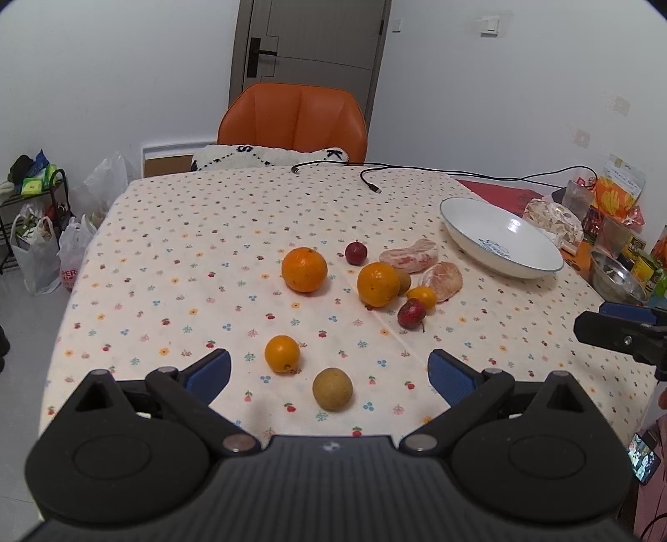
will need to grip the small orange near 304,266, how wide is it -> 4.1 centimeters wide.
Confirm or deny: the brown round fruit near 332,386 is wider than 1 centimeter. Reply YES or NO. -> YES
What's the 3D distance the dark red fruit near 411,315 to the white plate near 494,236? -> It's about 29.1 centimeters.
